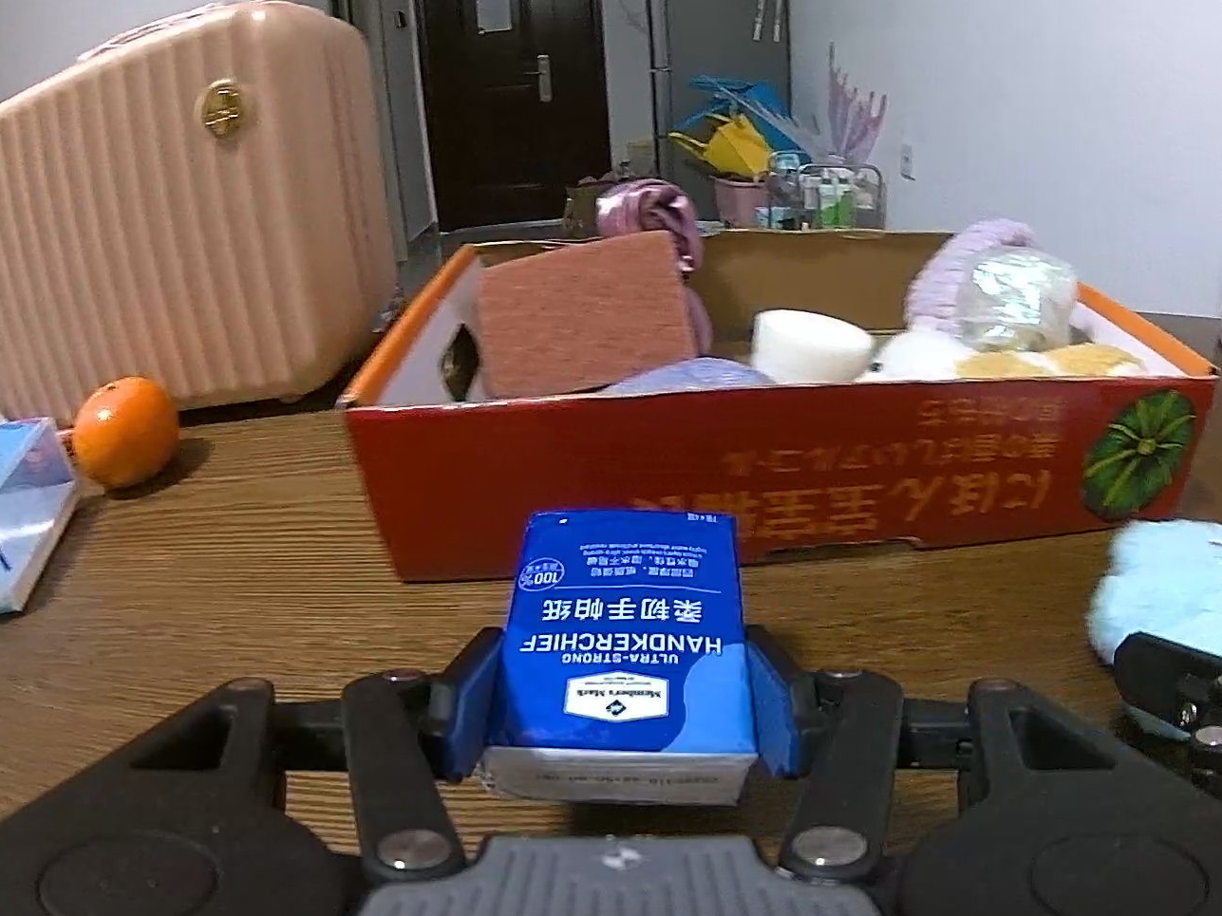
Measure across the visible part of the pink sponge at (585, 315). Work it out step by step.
Physical span: about 10.0 cm
Edge pixels: (480, 337), (684, 296)
Apparent span = sqrt((684 - 480)^2 + (337 - 296)^2) = 208 px
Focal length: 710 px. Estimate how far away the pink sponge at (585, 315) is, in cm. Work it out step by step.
Depth = focal length * physical span / apparent span = 710 * 10.0 / 208 = 34.1 cm
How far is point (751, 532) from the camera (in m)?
0.236
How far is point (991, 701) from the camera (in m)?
0.088
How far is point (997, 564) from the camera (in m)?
0.233
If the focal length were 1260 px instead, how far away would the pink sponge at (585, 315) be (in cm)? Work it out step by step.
Depth = focal length * physical span / apparent span = 1260 * 10.0 / 208 = 60.6 cm
